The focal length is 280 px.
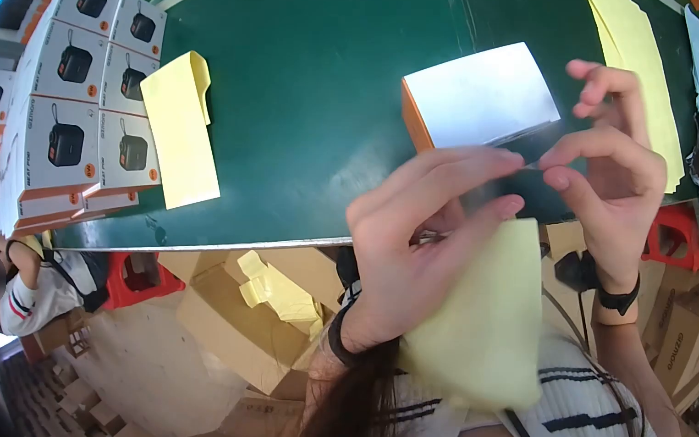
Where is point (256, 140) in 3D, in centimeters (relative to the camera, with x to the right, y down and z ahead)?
(-10.7, -8.8, 30.1)

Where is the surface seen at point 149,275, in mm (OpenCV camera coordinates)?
(-1244, 359, 1398)

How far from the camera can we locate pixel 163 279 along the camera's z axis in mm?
1156

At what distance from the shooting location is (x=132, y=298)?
3.256 feet

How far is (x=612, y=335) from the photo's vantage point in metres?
0.202

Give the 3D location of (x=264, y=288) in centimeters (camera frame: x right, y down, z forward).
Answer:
(-36.2, 29.4, 113.5)

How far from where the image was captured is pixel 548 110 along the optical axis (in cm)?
14.5

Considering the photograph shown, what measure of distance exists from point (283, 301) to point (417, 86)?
3.692 ft

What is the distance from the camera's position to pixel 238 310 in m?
1.155

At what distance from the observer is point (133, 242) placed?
36.6 centimetres

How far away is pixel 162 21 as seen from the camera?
0.946 feet

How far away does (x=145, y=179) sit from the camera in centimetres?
30.7

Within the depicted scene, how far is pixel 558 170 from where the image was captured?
0.108 m
